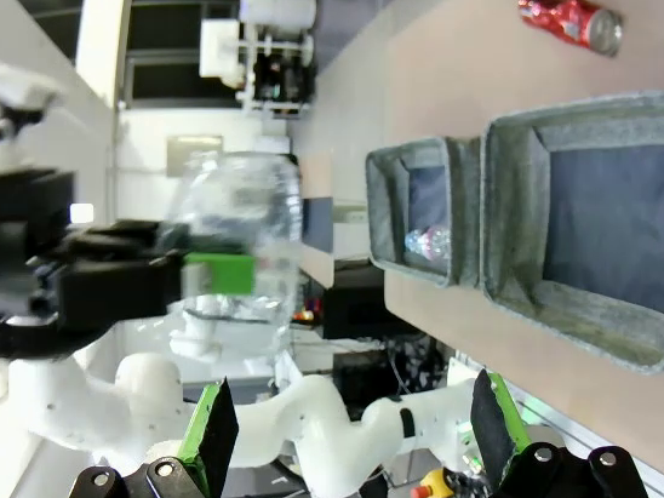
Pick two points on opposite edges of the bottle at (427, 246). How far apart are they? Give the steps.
Physical size ≈ 4.8 cm
Opposite edges: (427, 228), (427, 258)
Size in the image = 258 − 228 = 30 px
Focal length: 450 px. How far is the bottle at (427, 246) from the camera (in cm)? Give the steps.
Depth = focal length × physical size ÷ size in the image = 450 × 4.8 ÷ 30 = 72.0 cm
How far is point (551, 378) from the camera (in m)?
0.49
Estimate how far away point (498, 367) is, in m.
0.60
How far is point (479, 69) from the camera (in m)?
0.59
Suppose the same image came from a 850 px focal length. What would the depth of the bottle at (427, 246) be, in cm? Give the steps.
Depth = focal length × physical size ÷ size in the image = 850 × 4.8 ÷ 30 = 136.0 cm
